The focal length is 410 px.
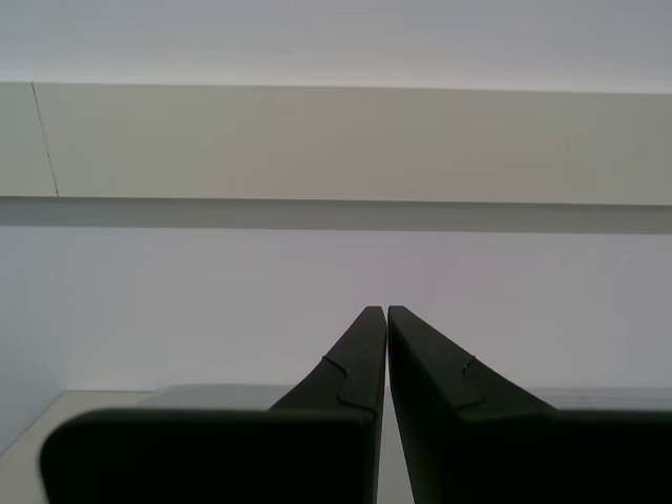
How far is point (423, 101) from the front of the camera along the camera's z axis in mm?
405

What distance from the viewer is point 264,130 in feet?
1.36

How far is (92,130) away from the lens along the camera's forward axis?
0.41m

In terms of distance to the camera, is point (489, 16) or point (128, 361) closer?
point (489, 16)

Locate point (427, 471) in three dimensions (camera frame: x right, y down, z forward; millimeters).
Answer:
(14, 37, 70)

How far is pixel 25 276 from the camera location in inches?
20.67

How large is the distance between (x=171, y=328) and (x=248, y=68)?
1.140ft

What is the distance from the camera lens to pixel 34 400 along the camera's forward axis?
1.931ft

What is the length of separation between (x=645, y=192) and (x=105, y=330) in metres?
0.68

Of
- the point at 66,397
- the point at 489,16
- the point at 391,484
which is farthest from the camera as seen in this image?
the point at 66,397

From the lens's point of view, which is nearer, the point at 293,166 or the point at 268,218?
the point at 293,166

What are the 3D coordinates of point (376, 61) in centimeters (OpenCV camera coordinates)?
(3.2, -19.6, 41.5)

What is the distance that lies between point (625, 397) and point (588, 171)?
0.35 meters

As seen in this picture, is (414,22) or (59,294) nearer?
(414,22)

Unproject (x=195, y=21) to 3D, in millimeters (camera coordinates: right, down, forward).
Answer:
(-146, -230, 403)

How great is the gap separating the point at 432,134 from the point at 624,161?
208 millimetres

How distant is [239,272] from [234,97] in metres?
0.22

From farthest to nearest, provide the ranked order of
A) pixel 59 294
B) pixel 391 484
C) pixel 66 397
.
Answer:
1. pixel 66 397
2. pixel 59 294
3. pixel 391 484

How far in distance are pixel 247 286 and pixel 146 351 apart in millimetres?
179

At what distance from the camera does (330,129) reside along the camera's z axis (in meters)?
0.41

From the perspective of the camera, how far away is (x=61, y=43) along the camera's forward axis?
410 millimetres

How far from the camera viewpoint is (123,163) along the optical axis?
0.43 m

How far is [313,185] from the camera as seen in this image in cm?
43.7
